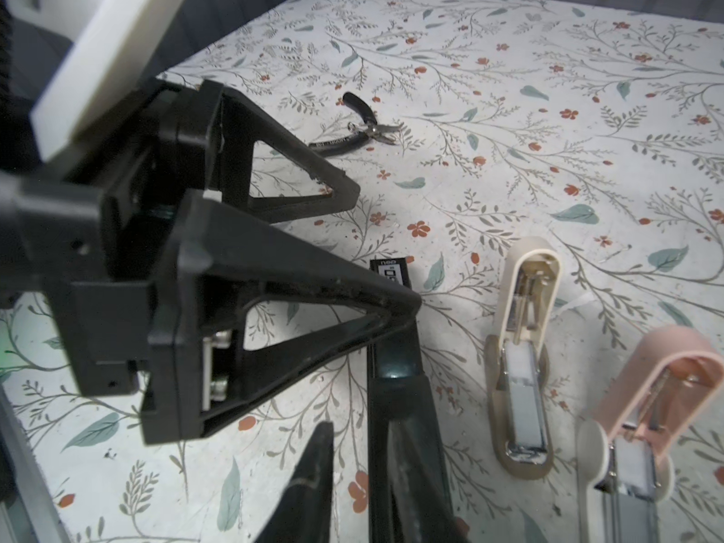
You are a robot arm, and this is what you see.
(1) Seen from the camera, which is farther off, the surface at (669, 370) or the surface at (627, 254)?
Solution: The surface at (627, 254).
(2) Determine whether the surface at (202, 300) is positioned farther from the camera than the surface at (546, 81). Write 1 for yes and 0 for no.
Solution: 0
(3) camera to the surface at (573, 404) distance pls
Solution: Roughly 173 millimetres.
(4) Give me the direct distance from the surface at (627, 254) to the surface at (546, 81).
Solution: Roughly 215 millimetres.
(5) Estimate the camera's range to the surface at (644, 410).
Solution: Roughly 137 millimetres.
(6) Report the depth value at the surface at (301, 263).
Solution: Roughly 75 millimetres.
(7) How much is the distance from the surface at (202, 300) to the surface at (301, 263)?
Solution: Roughly 23 millimetres.
